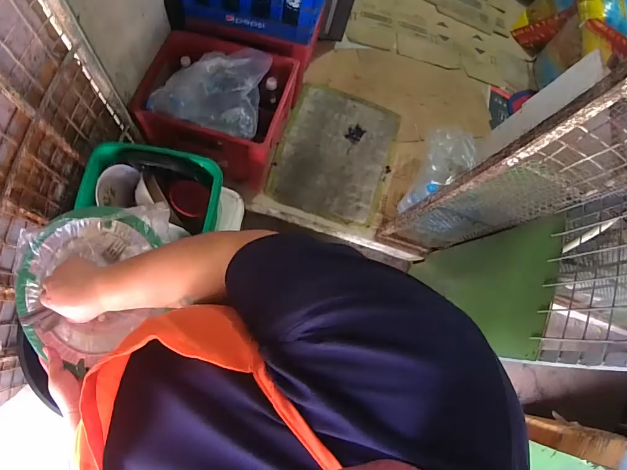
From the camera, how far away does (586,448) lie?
0.933 m

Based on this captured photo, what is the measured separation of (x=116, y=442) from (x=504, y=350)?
2.321ft

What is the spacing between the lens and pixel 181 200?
2.298ft

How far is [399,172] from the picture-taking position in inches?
52.53

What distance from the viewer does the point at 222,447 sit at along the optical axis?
0.198 metres

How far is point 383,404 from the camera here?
0.175 metres

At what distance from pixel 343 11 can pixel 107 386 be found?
1353mm

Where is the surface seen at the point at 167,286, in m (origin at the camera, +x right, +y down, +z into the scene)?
(-0.156, 0.056, 0.389)

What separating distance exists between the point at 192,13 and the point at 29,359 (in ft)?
3.254

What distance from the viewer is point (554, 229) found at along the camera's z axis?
0.697m

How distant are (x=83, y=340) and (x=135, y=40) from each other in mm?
713

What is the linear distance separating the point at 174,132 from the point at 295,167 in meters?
0.443

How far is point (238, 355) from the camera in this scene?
245mm

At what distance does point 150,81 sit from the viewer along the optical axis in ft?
3.121

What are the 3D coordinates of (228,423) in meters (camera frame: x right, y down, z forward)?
(-0.050, 0.115, 0.208)

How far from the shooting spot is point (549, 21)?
1.336 m

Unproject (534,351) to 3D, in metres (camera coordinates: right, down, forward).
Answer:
(0.423, 0.217, 0.614)
